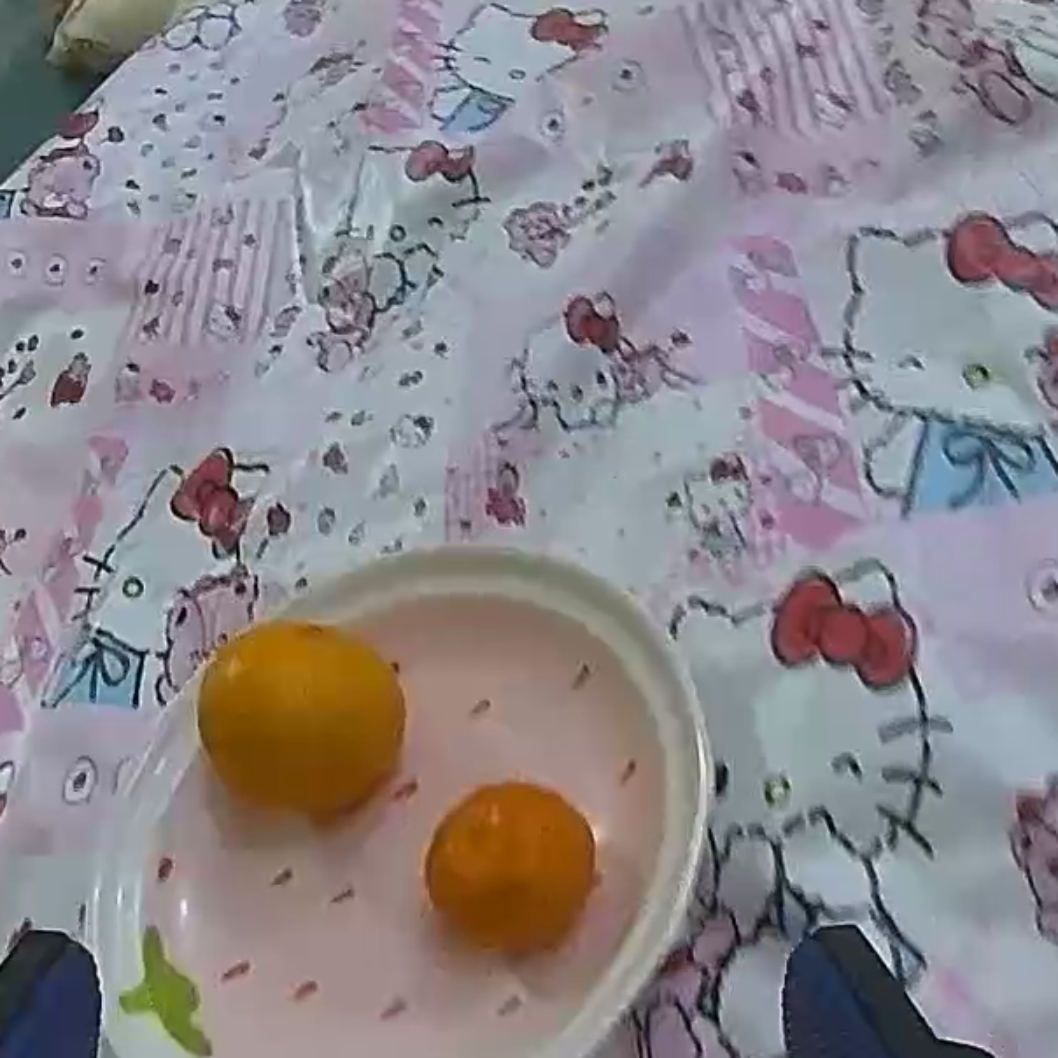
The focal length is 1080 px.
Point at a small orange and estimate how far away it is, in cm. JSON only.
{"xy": [507, 859], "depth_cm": 26.8}
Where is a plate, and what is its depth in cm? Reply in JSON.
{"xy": [293, 1001], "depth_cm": 30.7}
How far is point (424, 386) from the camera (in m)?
0.407
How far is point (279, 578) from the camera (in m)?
0.396
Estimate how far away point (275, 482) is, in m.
0.428
